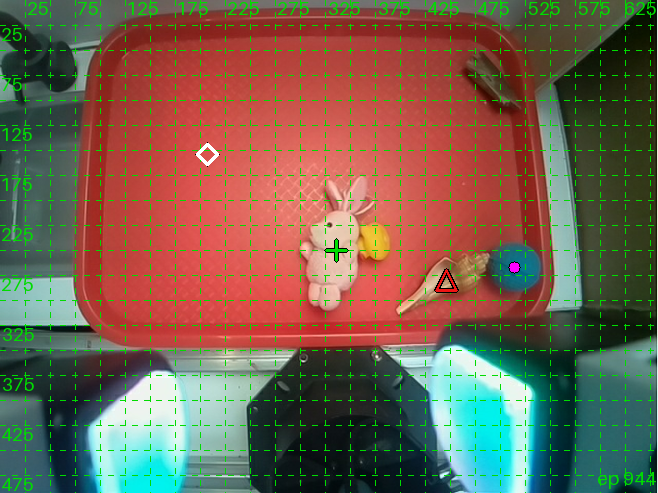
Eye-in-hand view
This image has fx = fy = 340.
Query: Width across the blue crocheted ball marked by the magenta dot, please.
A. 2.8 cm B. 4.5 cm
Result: B. 4.5 cm
